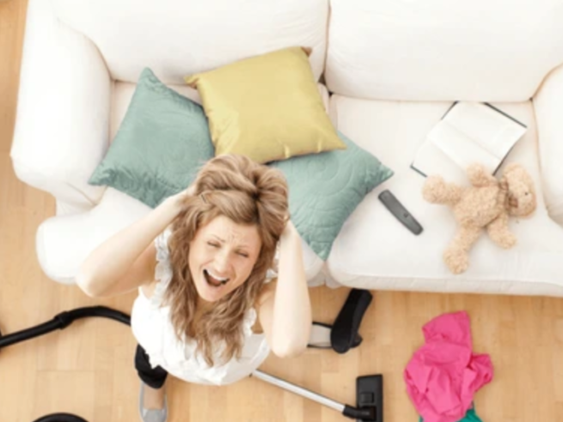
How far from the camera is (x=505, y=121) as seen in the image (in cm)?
247

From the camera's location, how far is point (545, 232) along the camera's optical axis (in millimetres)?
2360

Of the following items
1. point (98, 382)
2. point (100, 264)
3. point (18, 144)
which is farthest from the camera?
point (98, 382)

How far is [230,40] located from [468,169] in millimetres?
802

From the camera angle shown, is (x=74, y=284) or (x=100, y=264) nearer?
(x=100, y=264)

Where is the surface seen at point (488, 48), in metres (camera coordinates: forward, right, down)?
(2.33, 0.62, -0.48)

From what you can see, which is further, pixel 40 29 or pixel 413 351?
pixel 413 351

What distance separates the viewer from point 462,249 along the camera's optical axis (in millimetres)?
2283

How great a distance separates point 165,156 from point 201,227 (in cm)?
68

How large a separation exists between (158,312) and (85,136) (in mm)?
641

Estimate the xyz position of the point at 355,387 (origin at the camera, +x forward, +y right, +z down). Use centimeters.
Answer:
(272, 26, 62)

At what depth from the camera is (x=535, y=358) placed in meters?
2.78

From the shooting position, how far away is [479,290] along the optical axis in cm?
242

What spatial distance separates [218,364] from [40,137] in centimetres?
84

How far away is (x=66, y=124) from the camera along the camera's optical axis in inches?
87.5

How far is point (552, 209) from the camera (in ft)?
7.99

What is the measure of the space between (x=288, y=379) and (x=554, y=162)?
3.73 feet

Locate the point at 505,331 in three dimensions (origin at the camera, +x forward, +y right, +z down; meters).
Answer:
(2.80, 0.80, 0.43)

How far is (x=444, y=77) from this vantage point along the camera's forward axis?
2.42 meters

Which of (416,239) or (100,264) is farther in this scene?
(416,239)

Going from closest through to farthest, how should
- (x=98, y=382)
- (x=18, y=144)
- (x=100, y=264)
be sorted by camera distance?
(x=100, y=264), (x=18, y=144), (x=98, y=382)

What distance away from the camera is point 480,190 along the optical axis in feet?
7.49

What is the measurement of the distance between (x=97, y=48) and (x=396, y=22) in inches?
35.8
